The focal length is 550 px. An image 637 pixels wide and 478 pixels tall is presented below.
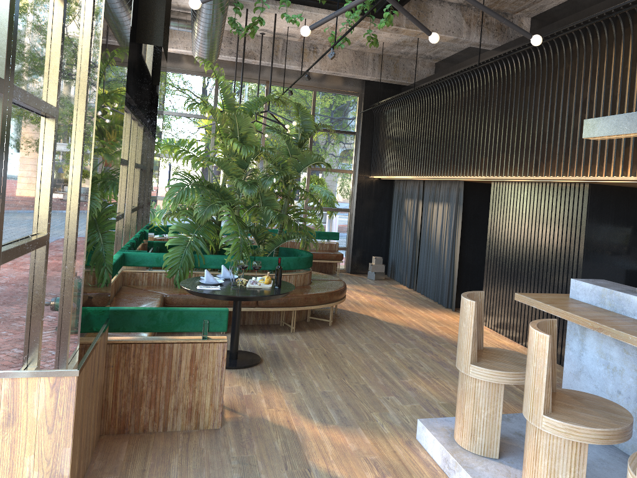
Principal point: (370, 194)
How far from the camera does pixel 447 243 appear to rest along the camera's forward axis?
29.0 feet

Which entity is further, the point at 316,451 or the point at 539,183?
the point at 539,183

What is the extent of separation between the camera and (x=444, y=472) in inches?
140

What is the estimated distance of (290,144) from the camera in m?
7.57

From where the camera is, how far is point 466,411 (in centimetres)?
359

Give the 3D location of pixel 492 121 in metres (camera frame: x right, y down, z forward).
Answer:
(1.53, -0.93, 6.94)

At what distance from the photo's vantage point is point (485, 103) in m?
7.12

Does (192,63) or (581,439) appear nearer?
(581,439)

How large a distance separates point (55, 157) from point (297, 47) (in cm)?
812

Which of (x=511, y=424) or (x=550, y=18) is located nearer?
(x=511, y=424)

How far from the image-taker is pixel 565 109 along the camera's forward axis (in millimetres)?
5600

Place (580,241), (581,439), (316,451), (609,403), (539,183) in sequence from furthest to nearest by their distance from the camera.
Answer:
1. (539,183)
2. (580,241)
3. (316,451)
4. (609,403)
5. (581,439)

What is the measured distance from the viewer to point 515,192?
723cm

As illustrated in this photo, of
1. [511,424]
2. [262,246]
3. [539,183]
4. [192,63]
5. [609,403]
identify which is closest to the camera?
[609,403]

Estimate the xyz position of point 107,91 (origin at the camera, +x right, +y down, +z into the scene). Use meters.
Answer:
(-1.43, -0.56, 2.99)

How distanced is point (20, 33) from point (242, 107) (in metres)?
5.38

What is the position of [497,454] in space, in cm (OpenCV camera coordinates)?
(80, 163, 348)

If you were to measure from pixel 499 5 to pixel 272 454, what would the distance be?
6.34 metres

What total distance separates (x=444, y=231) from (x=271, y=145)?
417cm

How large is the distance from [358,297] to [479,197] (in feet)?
8.36

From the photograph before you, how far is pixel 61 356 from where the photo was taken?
2.71 m

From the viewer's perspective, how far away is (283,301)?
6466 millimetres

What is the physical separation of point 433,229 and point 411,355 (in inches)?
145
